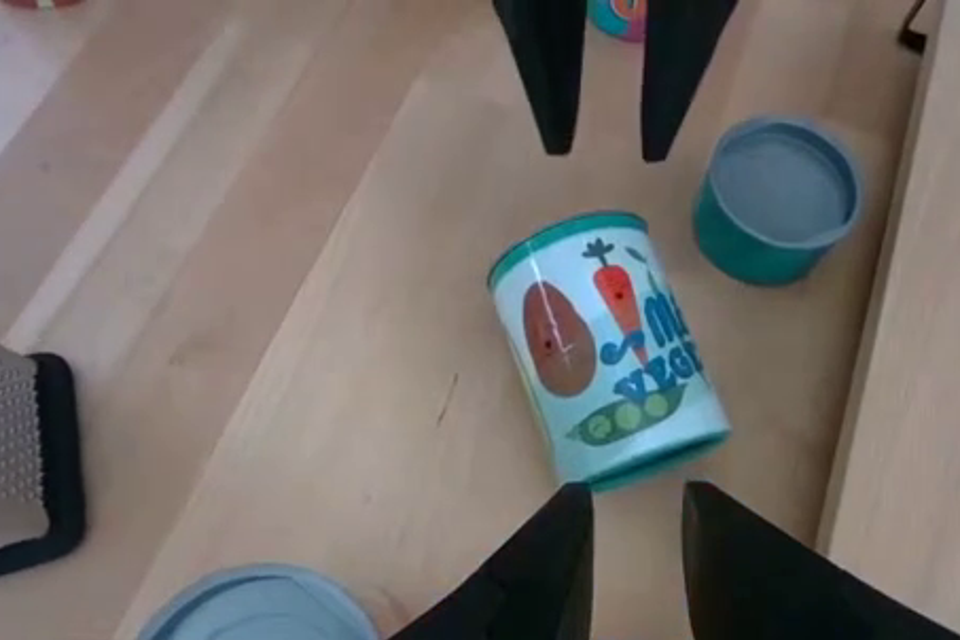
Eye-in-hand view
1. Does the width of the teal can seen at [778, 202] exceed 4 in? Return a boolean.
false
